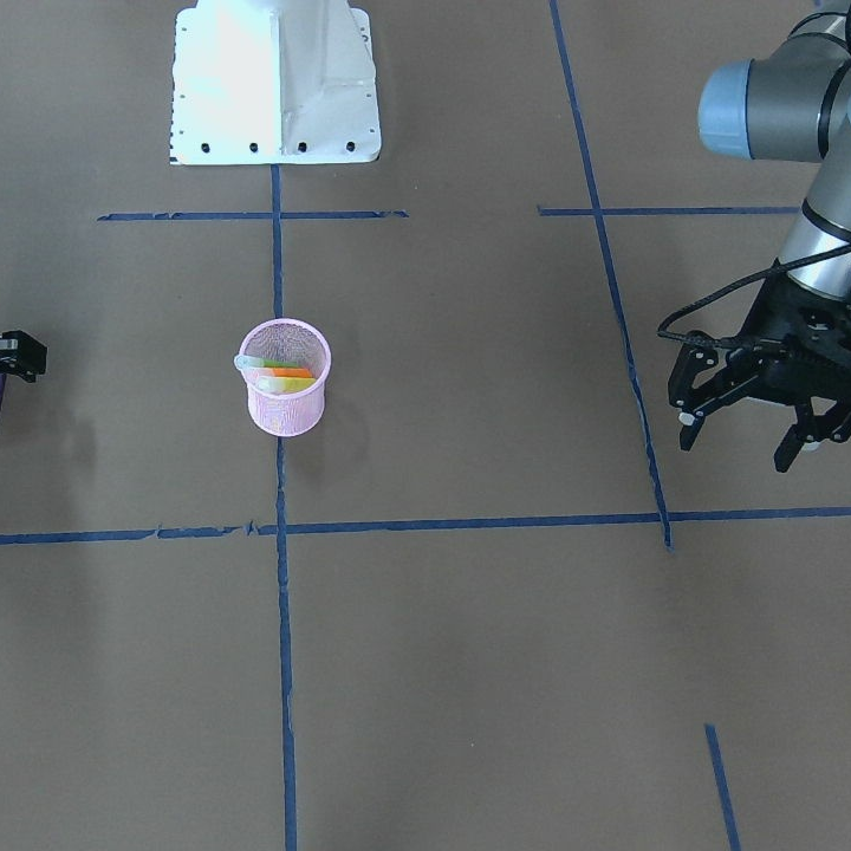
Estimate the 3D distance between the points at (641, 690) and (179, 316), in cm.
62.3
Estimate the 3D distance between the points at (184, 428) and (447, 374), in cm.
29.7
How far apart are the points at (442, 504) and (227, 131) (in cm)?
54.4
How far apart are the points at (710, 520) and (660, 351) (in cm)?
20.5
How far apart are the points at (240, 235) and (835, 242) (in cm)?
63.8
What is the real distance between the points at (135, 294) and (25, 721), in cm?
46.7
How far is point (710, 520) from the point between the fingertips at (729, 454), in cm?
19.0
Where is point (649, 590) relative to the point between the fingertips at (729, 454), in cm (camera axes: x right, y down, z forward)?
-1.7, 14.1, 13.4
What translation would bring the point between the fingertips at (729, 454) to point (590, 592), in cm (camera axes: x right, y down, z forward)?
-7.8, 14.2, 12.8
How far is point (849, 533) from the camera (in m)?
0.86
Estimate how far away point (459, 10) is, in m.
1.14
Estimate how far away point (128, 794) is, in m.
0.73
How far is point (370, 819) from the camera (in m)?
0.73
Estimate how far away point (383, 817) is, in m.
0.73
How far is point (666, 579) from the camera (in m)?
0.83
